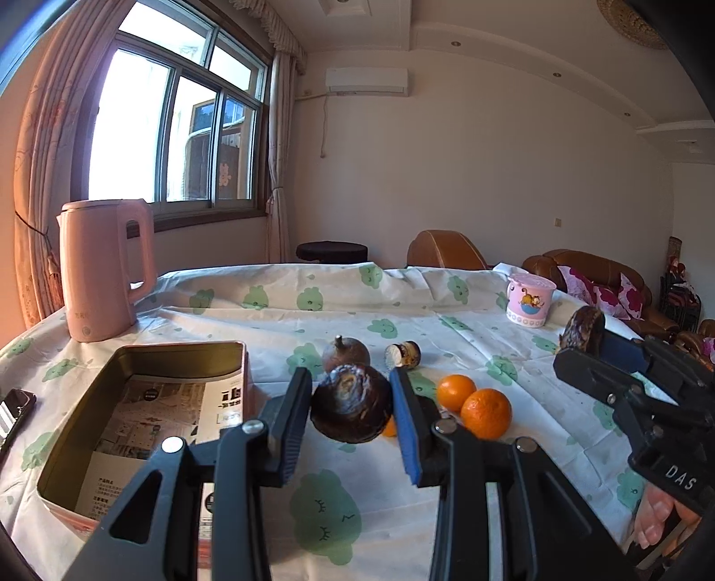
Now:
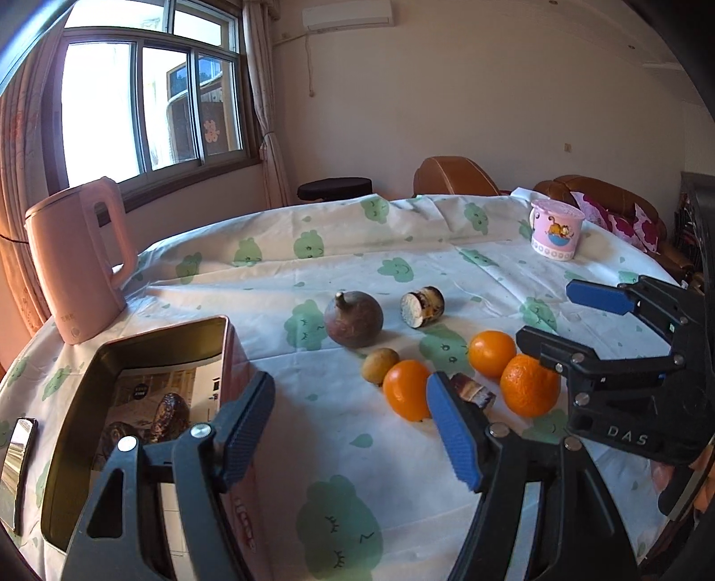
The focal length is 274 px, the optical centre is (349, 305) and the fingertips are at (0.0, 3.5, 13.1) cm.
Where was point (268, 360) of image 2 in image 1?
[272, 385]
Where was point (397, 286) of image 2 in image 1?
[383, 341]
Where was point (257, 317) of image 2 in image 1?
[262, 351]
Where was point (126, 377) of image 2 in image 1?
[137, 381]
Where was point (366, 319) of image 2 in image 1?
[356, 359]
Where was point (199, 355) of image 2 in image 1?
[209, 373]
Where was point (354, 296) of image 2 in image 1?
[349, 340]
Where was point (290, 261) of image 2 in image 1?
[293, 311]
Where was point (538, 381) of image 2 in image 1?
[490, 409]
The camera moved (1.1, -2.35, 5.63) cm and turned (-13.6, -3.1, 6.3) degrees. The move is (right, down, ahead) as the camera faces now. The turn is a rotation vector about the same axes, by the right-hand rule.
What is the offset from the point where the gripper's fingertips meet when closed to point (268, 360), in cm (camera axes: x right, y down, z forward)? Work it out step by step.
Match in image 1: (272, 385)
Lens distortion: too large to triangulate
Depth ≈ 22.3 cm
Right of the camera ≈ -6.9 cm
Down from the camera ≈ 4.7 cm
From the fingertips = (right, down, depth) - fingertips = (-6.9, 4.7, 22.3) - (0.0, 3.5, 13.1) = (-6.9, 1.2, 9.2) cm
Between the fingers? no
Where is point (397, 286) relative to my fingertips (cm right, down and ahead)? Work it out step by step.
Match in image 1: (383, 341)
Lens distortion: small
Without the rotation = (383, 341) rotated by (13.6, 3.1, -6.3) degrees = (398, 271)
Shift in y = 271 - 286 = -15 px
Pixels from centre = 271 - 305 = -34 px
Depth = (focal length · move down - pixels from centre · move ahead) / shift = (274 · (-2.35) - (-34) · 5.63) / (-15) = (-643.9 - (-191.42)) / (-15) = -452.48 / (-15) = 30.2 cm
Right of the camera = (x - centre x) · depth / focal length = (397 - 349) · 30.2 / 274 = 5.3 cm
Down from the camera = (y - centre y) · depth / focal length = (286 - 305) · 30.2 / 274 = -2.1 cm
From the fingertips = (right, down, depth) - fingertips = (5.3, -2.1, 30.2) - (0.0, 3.5, 13.1) = (5.3, -5.6, 17.1) cm
Between the fingers? no
